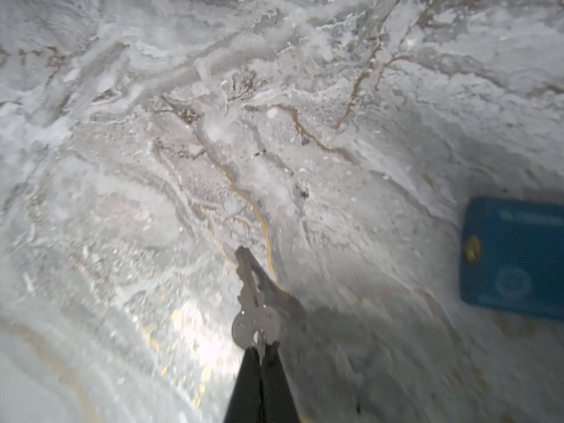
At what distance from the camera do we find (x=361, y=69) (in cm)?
12.5

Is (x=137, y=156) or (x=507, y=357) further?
(x=137, y=156)

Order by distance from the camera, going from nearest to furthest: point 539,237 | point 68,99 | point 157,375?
point 539,237 → point 157,375 → point 68,99

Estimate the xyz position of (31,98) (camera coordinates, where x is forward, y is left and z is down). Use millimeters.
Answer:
(147, 152, -64)

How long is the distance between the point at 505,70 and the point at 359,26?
0.064 m

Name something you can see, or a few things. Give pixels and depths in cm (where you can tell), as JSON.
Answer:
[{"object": "silver key", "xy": [254, 306]}, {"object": "blue padlock", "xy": [532, 260], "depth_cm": 9.5}]

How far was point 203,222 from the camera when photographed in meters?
0.124

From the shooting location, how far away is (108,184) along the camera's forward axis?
0.133 meters

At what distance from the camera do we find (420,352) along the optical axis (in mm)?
108

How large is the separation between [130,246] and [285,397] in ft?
0.332

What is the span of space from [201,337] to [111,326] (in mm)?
48

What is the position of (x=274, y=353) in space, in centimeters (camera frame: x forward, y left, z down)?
(8.7, 0.3, 4.4)

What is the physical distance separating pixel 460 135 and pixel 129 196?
0.156m

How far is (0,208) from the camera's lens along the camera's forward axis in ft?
0.457

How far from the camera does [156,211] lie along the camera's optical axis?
0.128 m

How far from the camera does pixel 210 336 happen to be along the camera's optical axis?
0.117 m

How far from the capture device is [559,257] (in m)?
0.095

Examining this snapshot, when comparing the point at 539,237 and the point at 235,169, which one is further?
the point at 235,169
